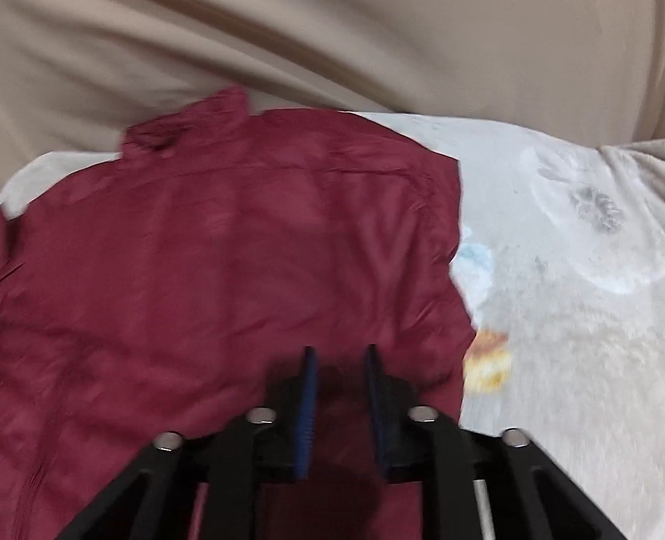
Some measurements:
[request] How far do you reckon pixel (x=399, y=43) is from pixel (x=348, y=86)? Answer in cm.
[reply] ~7.1 centimeters.
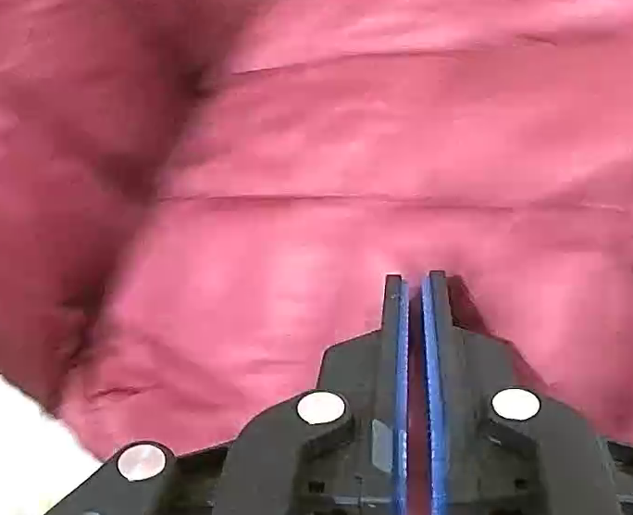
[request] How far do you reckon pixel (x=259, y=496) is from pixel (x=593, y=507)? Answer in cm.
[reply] ~3.9 centimeters.
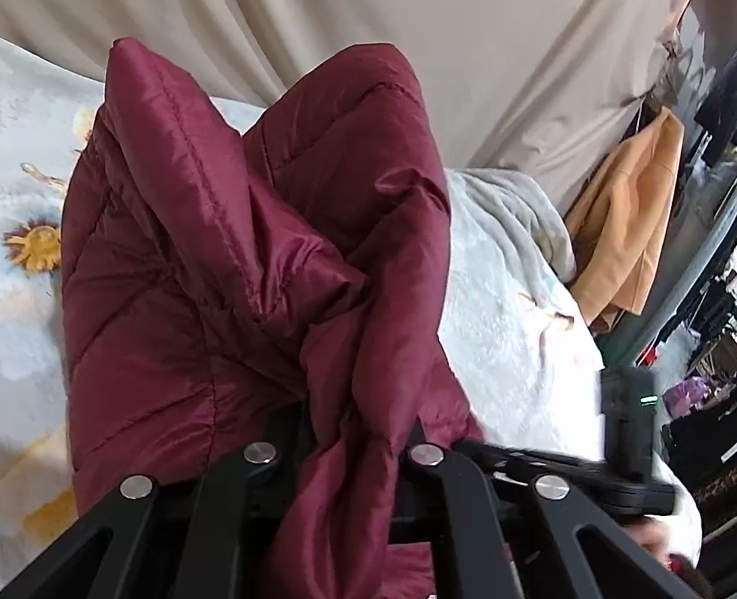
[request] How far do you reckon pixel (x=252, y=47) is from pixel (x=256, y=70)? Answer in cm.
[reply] ~3.8 centimeters.
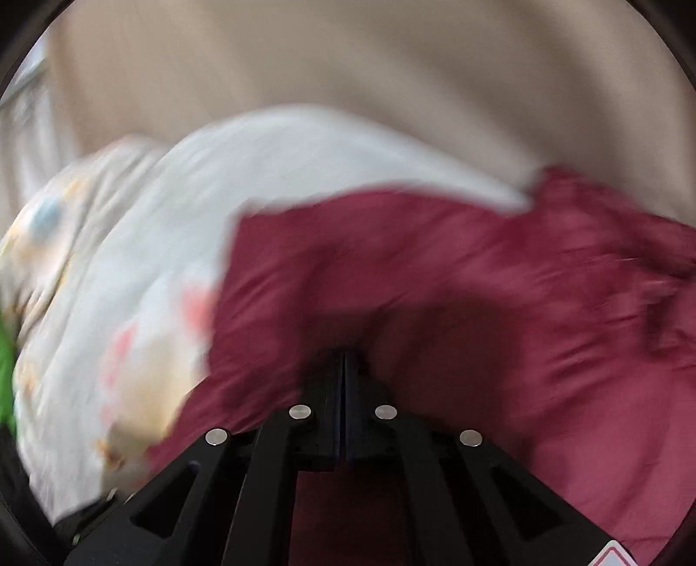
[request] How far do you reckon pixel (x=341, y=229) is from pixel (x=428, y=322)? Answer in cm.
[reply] ~8.1 centimeters.
